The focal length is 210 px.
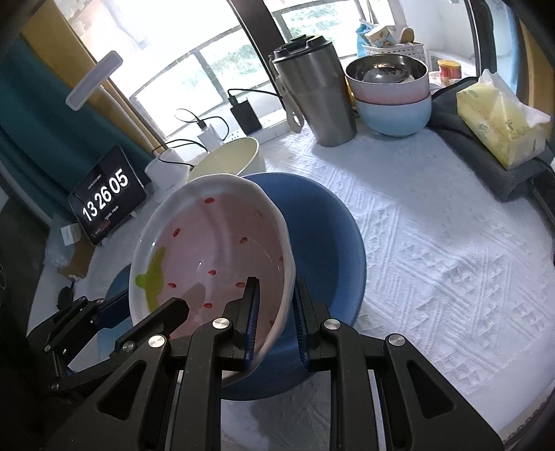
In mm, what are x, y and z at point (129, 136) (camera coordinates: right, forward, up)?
(-352, 396, 218)

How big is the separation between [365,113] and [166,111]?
206.8cm

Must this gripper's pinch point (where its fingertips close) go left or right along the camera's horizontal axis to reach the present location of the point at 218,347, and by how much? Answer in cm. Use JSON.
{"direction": "left", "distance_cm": 2.2}

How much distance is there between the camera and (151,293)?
0.130 metres

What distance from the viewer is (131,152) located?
1.384 ft

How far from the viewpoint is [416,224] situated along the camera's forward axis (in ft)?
0.580

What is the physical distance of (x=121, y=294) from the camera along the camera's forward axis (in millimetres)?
117

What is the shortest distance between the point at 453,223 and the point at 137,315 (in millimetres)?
279

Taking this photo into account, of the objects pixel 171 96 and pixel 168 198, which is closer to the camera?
pixel 168 198

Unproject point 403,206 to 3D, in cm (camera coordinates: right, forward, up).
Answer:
(13.5, 19.5, 2.1)

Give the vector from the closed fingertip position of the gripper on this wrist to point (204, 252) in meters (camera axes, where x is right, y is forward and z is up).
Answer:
(-0.054, 0.025, 0.017)

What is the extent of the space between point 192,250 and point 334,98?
0.250 m

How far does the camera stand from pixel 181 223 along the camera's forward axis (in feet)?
0.471

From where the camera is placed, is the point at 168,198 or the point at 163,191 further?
the point at 163,191

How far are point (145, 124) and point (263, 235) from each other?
49.3 cm

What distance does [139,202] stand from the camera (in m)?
0.450

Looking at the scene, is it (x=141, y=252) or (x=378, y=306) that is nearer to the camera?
(x=141, y=252)

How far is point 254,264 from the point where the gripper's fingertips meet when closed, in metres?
0.024

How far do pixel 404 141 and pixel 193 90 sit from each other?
6.424ft

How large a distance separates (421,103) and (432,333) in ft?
0.815

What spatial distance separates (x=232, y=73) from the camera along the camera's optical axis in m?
1.513

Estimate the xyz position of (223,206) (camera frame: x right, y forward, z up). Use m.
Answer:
(-0.033, 0.137, 0.013)

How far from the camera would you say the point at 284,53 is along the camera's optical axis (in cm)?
20.0

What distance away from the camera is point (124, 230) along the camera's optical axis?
0.438 metres

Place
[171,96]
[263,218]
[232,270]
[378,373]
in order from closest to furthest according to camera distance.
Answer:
[378,373] < [263,218] < [232,270] < [171,96]

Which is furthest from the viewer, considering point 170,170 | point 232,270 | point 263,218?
point 170,170

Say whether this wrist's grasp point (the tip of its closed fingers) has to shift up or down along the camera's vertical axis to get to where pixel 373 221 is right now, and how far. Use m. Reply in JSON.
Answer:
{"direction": "up", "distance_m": 0.041}
